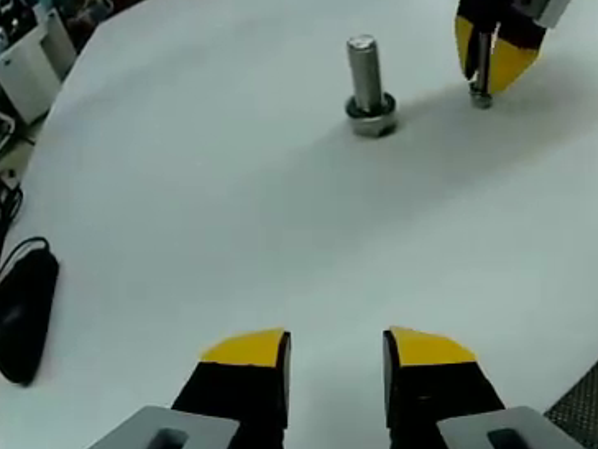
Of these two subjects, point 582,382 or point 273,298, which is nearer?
point 582,382

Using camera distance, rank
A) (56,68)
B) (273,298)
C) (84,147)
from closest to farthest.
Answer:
(273,298)
(84,147)
(56,68)

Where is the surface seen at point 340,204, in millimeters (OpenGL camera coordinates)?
(25, 12, -210)

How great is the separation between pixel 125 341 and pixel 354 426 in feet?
0.47

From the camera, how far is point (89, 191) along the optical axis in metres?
0.29

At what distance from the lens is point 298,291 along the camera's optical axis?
184mm

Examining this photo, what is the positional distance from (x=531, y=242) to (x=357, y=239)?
10.0 cm

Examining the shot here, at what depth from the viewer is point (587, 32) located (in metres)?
0.26

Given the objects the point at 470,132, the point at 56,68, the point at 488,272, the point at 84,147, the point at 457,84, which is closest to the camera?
the point at 488,272

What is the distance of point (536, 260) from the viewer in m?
0.15

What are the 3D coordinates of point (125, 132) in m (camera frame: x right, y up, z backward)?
(-0.190, 0.093, -0.335)

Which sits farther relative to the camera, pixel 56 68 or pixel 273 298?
pixel 56 68

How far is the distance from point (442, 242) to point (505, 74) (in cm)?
12.4

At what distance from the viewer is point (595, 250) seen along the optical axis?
0.14m

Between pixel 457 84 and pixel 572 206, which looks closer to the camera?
pixel 572 206

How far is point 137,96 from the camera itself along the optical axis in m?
0.38

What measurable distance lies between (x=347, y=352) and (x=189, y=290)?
0.329 feet

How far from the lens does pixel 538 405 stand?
11.4 cm

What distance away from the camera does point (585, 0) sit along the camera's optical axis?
1.010 ft

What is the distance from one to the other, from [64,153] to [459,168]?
427 millimetres

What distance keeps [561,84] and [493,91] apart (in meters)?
0.09

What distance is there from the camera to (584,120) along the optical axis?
19.2 centimetres

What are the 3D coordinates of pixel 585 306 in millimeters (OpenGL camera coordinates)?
(143, -49, -129)
